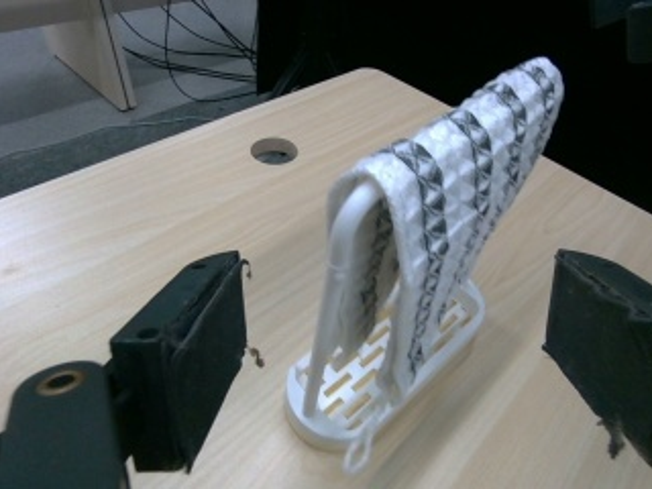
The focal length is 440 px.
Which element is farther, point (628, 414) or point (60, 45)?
point (60, 45)

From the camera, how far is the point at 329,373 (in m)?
0.287

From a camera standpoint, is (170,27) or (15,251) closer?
(15,251)

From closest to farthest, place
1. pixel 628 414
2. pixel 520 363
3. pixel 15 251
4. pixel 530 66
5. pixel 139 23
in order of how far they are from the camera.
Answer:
1. pixel 628 414
2. pixel 530 66
3. pixel 520 363
4. pixel 15 251
5. pixel 139 23

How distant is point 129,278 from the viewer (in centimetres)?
34.3

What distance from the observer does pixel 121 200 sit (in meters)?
0.401

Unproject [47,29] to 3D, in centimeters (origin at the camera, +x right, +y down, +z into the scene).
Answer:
(-103.0, -80.1, 172.8)

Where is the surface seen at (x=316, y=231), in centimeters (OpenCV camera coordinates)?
(-0.7, -1.2, 39.3)

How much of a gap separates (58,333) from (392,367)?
23.5cm

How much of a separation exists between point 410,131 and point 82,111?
4.742 feet

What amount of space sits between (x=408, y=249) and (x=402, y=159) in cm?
2.9

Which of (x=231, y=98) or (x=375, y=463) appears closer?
(x=375, y=463)

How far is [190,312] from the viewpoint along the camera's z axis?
0.252 ft

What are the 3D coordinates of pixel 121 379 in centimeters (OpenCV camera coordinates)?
(-3.0, 2.0, 6.9)

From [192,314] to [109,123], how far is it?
1.674 m

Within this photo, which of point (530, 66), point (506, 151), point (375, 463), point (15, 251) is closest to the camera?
point (506, 151)

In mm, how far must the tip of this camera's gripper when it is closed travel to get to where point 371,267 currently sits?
83

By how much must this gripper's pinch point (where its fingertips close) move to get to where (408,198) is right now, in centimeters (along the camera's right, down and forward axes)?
(0.7, -2.2, 2.5)

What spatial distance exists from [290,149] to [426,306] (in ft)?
1.110

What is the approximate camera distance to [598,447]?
0.896 ft

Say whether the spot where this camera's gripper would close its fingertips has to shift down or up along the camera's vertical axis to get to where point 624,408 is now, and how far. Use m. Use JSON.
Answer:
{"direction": "down", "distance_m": 0.020}

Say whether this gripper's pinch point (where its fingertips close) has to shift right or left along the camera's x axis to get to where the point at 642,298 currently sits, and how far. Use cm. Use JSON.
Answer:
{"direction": "right", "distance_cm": 3.5}

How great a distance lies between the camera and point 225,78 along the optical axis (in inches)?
71.34

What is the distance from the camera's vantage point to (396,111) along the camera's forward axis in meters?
0.552

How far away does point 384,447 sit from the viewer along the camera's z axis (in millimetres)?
268

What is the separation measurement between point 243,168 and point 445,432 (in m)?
0.304

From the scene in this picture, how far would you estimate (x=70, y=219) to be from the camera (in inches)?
14.96
